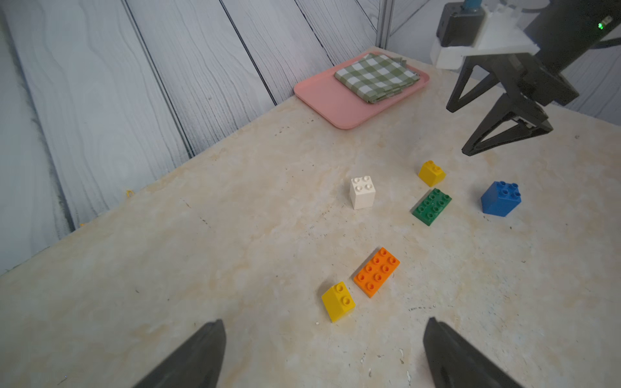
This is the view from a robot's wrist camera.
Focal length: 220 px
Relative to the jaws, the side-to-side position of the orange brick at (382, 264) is 0.09 m right.
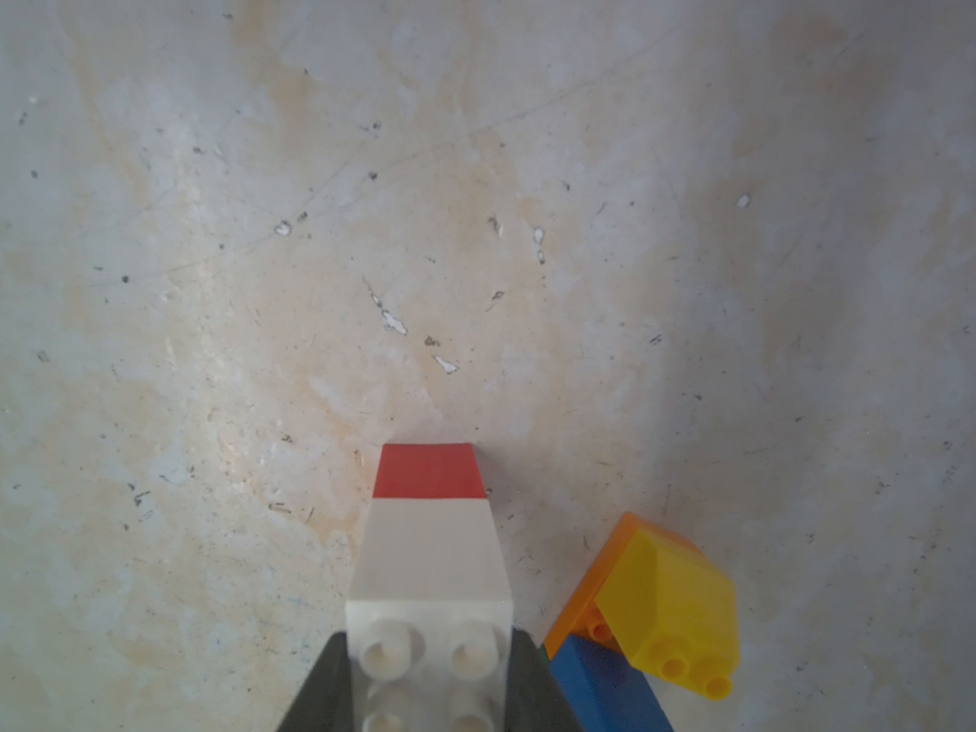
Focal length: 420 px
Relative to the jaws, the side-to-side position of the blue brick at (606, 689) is 0.06 m right.
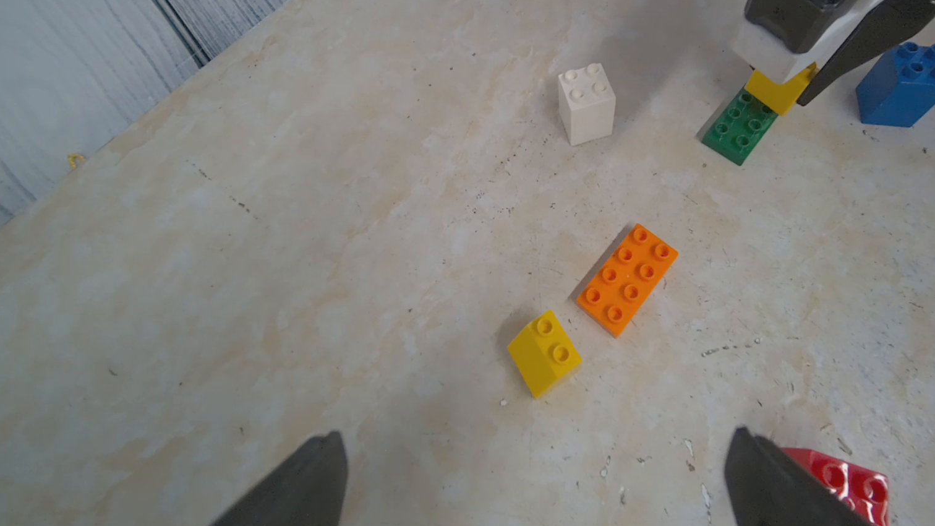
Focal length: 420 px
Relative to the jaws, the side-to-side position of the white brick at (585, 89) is 0.04 m right.
